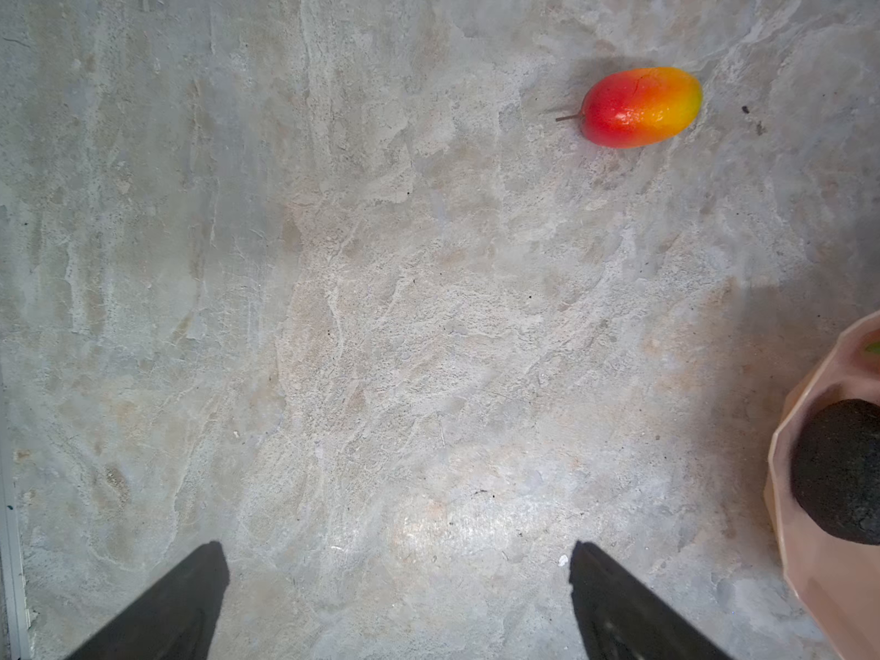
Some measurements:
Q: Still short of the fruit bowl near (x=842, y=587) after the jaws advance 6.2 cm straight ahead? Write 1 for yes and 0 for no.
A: 1
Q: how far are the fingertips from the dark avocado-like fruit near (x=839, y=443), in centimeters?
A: 33.6 cm
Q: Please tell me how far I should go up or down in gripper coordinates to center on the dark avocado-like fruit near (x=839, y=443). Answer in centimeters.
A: down 8.3 cm
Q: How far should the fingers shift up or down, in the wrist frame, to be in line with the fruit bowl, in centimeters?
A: down 17.8 cm
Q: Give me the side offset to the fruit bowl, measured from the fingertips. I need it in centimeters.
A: right 31.6 cm
